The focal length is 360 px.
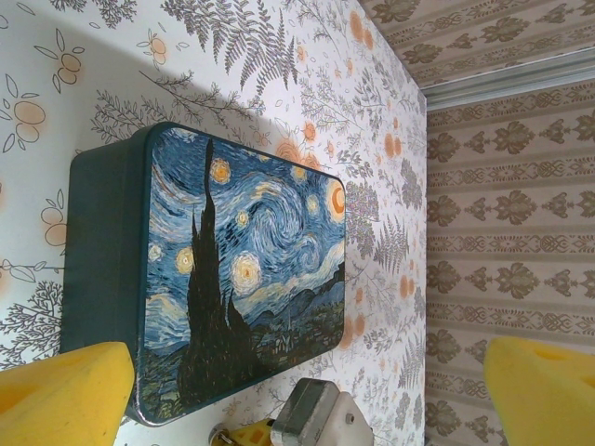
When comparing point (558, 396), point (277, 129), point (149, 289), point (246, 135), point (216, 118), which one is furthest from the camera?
point (277, 129)

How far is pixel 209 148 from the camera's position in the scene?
17.2 cm

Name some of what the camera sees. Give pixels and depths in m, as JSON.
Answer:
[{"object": "tin box", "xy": [242, 269], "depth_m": 0.190}]

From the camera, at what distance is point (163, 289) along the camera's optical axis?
0.494 feet

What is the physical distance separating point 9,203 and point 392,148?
524 mm

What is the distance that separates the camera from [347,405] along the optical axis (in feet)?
0.667

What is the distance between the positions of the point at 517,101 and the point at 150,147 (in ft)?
2.593

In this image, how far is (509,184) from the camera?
711 millimetres

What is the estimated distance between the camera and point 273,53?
0.340 metres

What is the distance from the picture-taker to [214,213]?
175 mm

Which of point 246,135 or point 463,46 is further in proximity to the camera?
point 463,46

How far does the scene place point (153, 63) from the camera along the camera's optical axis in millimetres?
234

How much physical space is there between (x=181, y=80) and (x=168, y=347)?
184 mm

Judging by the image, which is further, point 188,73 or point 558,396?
point 188,73

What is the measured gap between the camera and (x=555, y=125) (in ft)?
2.231

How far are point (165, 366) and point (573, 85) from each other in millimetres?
835

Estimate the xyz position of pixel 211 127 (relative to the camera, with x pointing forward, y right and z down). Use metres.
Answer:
(0.273, -0.067, -0.072)

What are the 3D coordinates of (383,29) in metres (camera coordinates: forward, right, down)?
(0.615, 0.142, -0.332)
